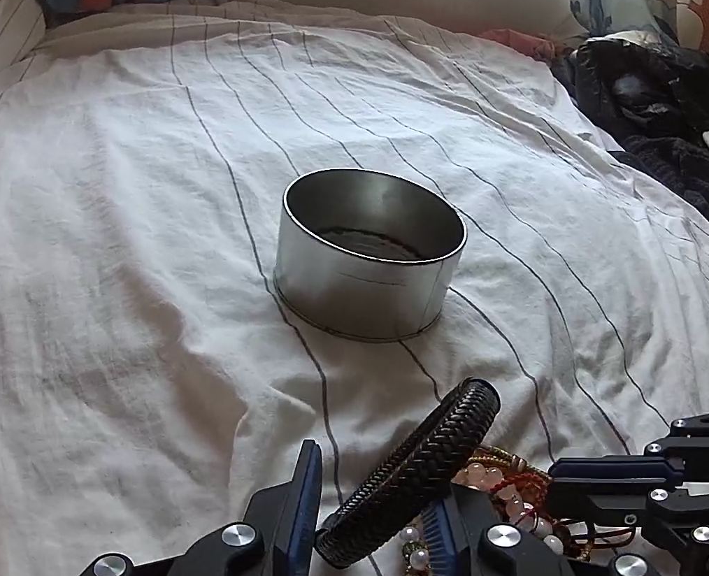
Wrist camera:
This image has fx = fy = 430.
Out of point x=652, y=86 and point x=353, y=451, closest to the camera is point x=353, y=451.
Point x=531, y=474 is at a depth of fifteen centimetres.
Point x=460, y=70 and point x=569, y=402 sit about seventy centimetres from each other.
